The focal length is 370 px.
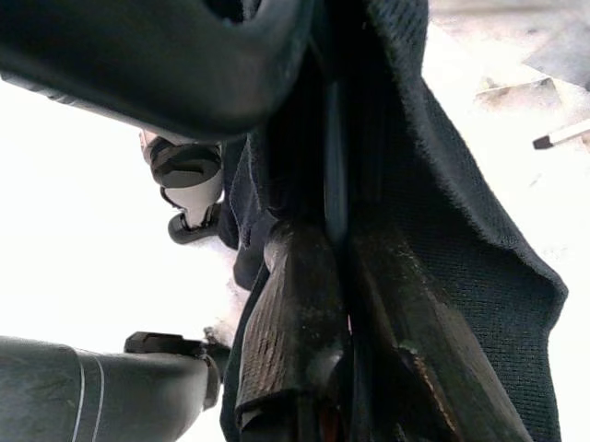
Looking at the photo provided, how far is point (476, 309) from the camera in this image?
0.339 ft

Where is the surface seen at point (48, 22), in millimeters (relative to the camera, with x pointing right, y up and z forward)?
(-33, 26, 50)

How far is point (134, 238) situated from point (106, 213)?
0.290ft

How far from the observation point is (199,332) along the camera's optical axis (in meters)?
0.675

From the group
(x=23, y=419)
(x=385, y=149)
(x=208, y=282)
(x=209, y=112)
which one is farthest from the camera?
(x=208, y=282)

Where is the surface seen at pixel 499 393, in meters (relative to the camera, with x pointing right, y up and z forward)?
(0.029, -0.025, 0.052)

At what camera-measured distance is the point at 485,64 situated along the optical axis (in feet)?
2.982

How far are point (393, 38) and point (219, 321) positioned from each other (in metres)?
0.676

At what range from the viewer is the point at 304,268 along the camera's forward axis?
0.214 feet

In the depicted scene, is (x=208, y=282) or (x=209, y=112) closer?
(x=209, y=112)

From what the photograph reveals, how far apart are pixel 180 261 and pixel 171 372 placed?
1.419ft

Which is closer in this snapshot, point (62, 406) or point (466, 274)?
point (466, 274)

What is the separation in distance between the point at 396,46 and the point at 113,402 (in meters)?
0.263

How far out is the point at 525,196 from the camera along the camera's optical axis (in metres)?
0.778

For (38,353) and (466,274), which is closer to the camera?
(466,274)

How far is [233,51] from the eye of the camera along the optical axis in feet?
0.202

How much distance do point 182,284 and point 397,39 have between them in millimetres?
709

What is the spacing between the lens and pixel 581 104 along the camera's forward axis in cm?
85.9

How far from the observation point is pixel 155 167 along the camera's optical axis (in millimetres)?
381

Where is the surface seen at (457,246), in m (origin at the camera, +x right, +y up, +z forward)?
(0.045, -0.008, 0.101)

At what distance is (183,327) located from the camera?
26.84 inches

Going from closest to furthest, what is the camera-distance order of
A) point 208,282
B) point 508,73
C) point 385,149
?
point 385,149 < point 208,282 < point 508,73

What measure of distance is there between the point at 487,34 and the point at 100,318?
111.7cm
